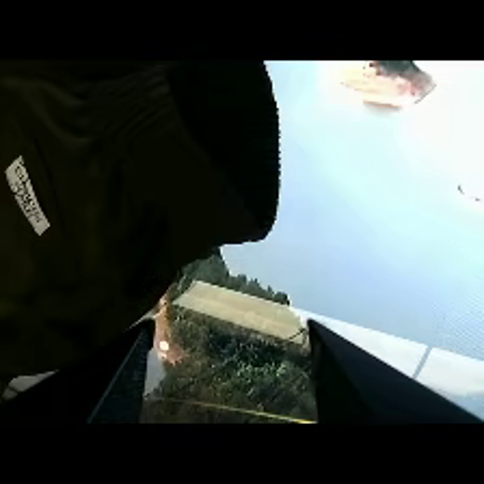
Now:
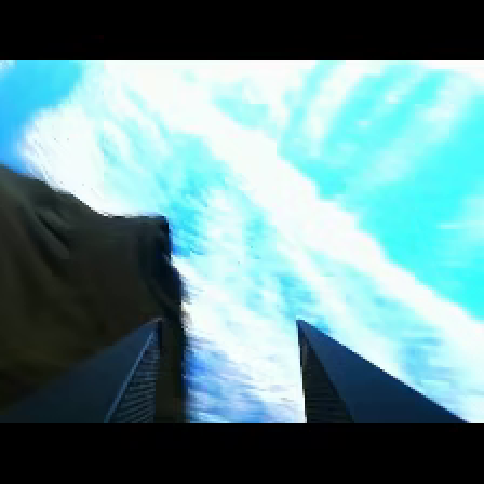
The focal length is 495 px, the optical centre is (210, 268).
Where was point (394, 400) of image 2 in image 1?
on the gripper
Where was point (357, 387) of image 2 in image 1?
on the gripper
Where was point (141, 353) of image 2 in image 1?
on the gripper
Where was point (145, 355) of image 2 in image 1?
on the gripper
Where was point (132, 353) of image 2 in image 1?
on the gripper
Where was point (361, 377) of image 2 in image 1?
on the gripper
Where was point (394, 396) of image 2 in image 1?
on the gripper
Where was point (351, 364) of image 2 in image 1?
on the gripper
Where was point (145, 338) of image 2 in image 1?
on the gripper
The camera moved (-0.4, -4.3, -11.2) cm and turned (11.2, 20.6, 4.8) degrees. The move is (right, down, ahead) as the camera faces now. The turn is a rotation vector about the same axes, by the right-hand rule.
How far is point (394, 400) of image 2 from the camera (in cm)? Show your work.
Match in image 1: it moves with the camera, so can't triangulate
Depth ≈ 10.8 cm
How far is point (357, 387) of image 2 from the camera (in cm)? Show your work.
Match in image 1: it moves with the camera, so can't triangulate
Depth ≈ 11.5 cm
